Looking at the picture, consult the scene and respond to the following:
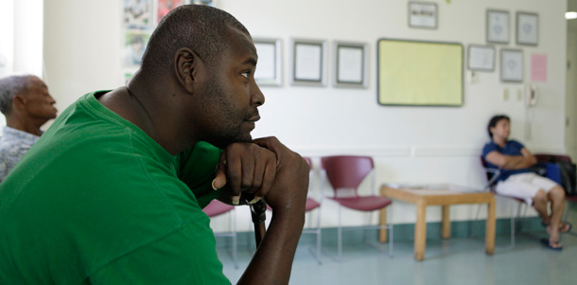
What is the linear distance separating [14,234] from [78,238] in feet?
0.35

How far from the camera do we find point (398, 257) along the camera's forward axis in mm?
3812

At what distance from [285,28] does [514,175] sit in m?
2.82

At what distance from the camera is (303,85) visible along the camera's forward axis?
13.6ft

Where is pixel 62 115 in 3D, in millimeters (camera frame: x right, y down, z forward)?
(-413, -48, 763)

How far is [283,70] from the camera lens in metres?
4.09

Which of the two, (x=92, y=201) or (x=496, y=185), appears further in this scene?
(x=496, y=185)

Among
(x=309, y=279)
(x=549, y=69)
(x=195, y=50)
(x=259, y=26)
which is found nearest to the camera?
(x=195, y=50)

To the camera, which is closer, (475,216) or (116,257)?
(116,257)

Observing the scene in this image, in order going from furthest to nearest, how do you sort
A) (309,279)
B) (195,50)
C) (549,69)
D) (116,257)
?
(549,69)
(309,279)
(195,50)
(116,257)

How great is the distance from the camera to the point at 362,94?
4.33 metres

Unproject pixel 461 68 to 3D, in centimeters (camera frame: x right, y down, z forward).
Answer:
(190, -81, 459)

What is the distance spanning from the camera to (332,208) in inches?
166

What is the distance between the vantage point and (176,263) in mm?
541

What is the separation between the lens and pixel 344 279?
125 inches

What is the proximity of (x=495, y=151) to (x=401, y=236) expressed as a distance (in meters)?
1.31

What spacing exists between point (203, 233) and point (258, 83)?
353 centimetres

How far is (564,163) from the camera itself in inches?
178

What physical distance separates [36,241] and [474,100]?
189 inches

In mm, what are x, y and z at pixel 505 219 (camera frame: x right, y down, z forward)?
(2509, 886, 4816)

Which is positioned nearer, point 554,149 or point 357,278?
point 357,278

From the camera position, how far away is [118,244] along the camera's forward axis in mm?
532

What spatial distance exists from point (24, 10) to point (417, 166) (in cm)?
384
